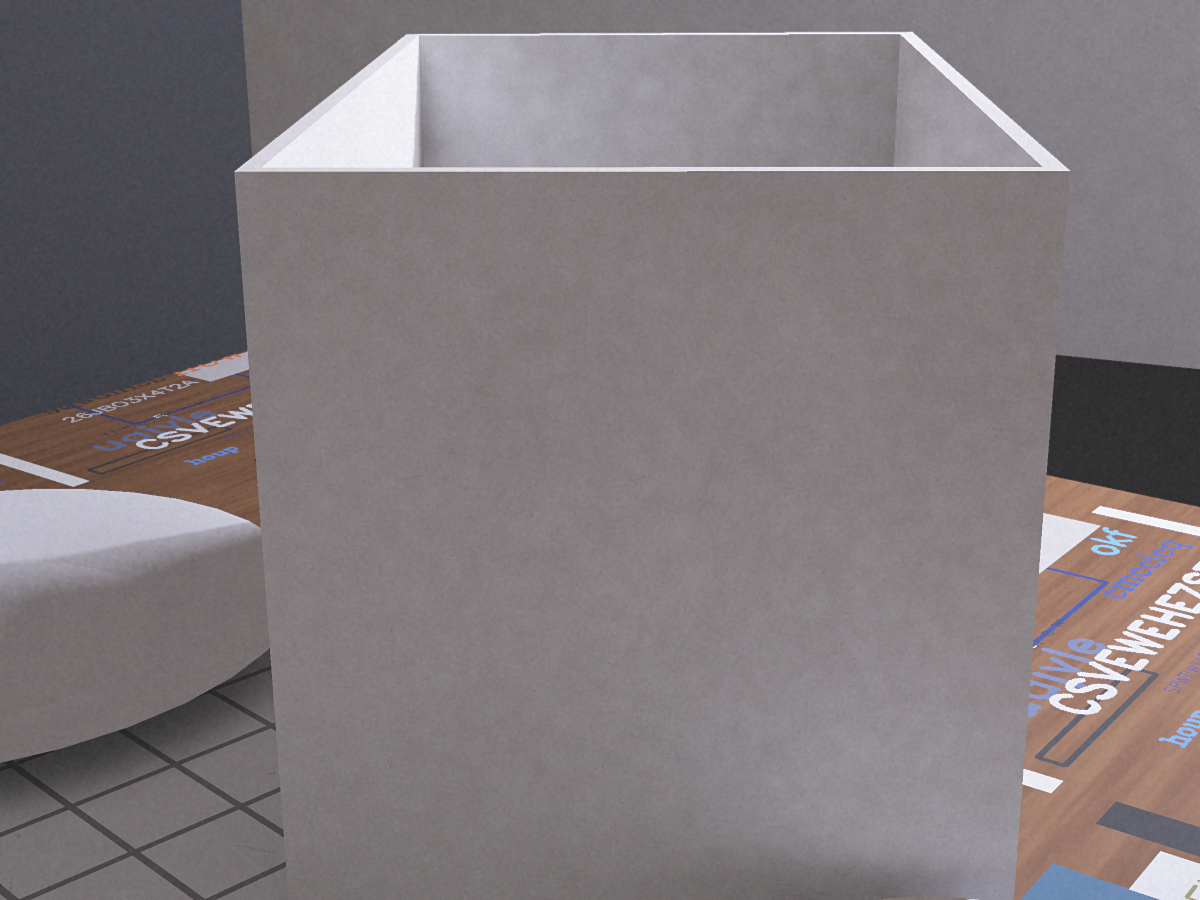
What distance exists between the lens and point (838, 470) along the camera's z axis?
0.456 meters

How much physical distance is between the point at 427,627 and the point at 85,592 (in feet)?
1.019

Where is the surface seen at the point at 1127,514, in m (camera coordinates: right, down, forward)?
(0.241, 0.029, 0.825)

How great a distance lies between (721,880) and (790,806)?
3.0 cm

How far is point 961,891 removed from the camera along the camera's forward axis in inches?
19.48

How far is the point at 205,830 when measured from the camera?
570mm

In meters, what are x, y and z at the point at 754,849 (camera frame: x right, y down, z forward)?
(0.042, 0.109, 0.493)

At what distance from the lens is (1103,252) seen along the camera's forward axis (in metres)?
3.809

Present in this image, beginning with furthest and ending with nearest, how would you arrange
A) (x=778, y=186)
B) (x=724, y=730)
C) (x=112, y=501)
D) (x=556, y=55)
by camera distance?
(x=112, y=501) → (x=556, y=55) → (x=724, y=730) → (x=778, y=186)

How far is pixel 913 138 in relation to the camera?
26.26 inches

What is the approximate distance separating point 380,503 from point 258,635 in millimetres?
226

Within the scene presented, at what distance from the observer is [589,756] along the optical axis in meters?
0.486

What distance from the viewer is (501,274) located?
0.443 m

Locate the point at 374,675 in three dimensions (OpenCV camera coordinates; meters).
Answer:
(-0.060, 0.060, 0.480)

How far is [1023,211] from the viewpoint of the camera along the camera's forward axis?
433 mm

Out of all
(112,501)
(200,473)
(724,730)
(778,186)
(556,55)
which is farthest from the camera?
(200,473)

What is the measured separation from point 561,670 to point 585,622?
0.050 ft

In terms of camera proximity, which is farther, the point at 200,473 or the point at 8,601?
the point at 200,473

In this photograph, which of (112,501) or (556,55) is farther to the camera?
(112,501)

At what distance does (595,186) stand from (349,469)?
3.80 inches

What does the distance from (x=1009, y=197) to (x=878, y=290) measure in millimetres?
38

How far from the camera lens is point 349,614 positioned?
0.475 meters

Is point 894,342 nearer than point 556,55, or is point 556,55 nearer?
point 894,342
